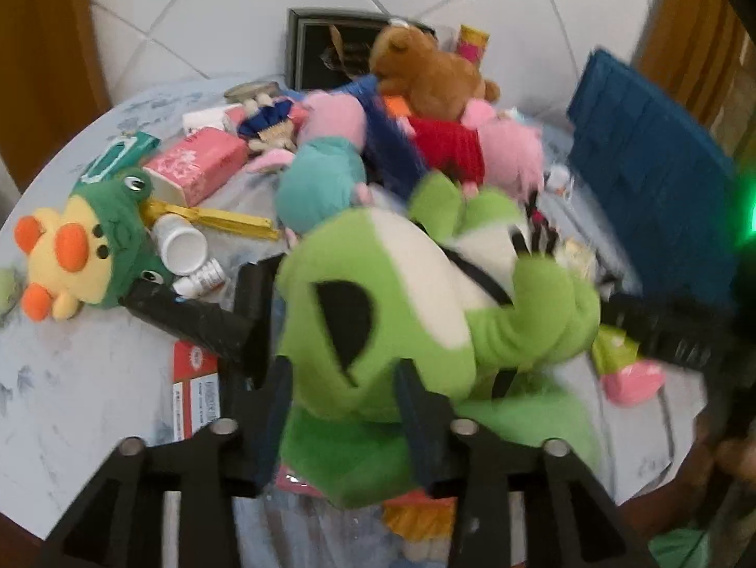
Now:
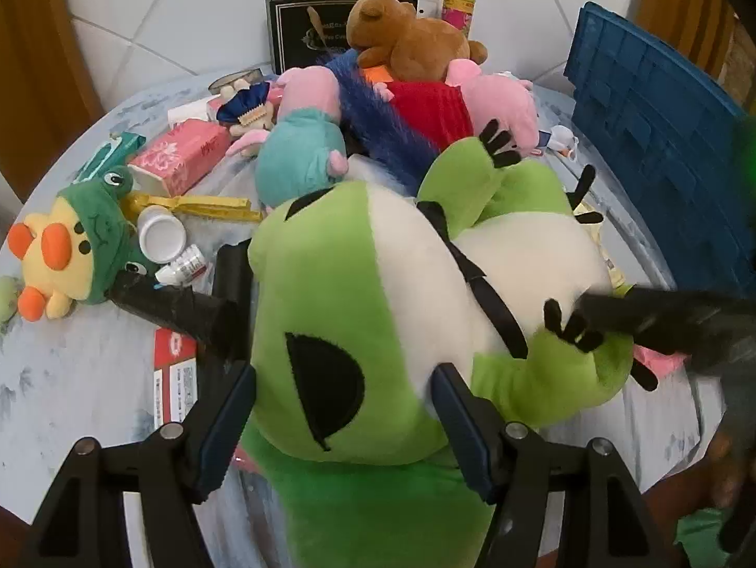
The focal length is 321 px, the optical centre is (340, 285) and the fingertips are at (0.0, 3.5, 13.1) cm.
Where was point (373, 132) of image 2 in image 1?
[392, 164]
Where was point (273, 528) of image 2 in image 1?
[290, 534]
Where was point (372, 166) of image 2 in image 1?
[387, 196]
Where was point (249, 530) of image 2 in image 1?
[268, 537]
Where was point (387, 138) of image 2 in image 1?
[407, 173]
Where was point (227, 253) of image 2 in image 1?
[250, 272]
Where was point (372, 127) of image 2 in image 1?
[392, 160]
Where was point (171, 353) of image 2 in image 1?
[191, 366]
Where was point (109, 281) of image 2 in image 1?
[125, 288]
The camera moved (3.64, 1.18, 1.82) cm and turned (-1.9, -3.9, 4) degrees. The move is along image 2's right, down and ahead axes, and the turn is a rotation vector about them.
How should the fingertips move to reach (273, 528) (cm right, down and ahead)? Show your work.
Match in image 1: (290, 534)
Lens distortion: too large to triangulate
Depth by eye ≈ 18.1 cm
Right of the camera ≈ -4.9 cm
Down from the camera ≈ 17.7 cm
Offset = (right, down, depth) - fingertips = (-4.9, 17.7, 18.1) - (0.0, 3.5, 13.1) = (-4.9, 14.2, 5.0) cm
Between the fingers? no
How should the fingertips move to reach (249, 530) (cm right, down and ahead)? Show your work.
Match in image 1: (268, 537)
Lens distortion: too large to triangulate
Depth by eye ≈ 17.8 cm
Right of the camera ≈ -6.7 cm
Down from the camera ≈ 18.1 cm
Offset = (right, down, depth) - fingertips = (-6.7, 18.1, 17.8) - (0.0, 3.5, 13.1) = (-6.7, 14.6, 4.7) cm
Between the fingers? no
